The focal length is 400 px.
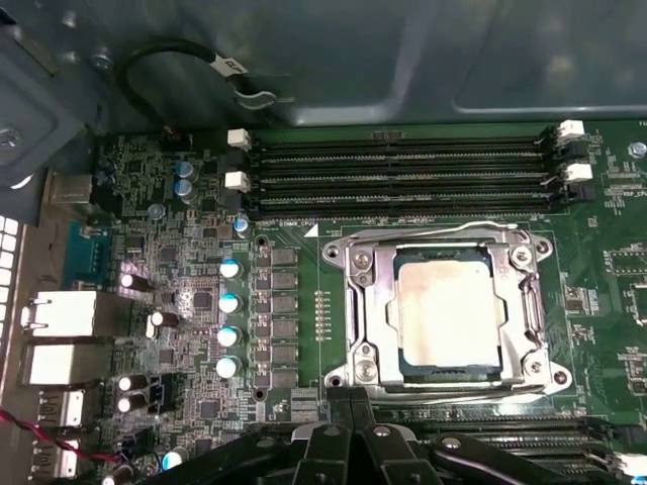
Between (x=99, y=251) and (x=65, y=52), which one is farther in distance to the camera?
(x=99, y=251)

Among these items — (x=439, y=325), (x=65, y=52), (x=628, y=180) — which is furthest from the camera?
(x=628, y=180)

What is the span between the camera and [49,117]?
0.13 metres

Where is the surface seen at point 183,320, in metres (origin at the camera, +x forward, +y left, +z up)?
(0.175, 0.060, -0.032)

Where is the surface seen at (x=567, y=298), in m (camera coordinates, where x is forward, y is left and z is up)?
(0.174, -0.108, -0.023)

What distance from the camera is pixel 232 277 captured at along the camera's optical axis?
172 millimetres

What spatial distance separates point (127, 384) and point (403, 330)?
0.11 meters

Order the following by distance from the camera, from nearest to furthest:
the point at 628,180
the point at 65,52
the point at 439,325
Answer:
1. the point at 65,52
2. the point at 439,325
3. the point at 628,180

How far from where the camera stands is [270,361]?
170 millimetres

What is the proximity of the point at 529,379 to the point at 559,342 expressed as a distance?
23mm

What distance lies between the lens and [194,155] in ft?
0.63

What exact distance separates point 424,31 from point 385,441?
0.13 metres

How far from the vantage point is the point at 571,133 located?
0.17 metres

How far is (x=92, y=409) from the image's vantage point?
16.0 centimetres

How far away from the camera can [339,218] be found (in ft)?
0.60

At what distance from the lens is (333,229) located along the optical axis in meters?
0.18

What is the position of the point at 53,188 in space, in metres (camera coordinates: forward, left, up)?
(0.162, 0.110, 0.024)

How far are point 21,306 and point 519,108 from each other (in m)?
0.22

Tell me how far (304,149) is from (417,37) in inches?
2.70

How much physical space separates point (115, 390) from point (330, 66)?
0.16 metres

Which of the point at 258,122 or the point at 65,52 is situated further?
the point at 258,122

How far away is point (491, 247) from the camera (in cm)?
17.4
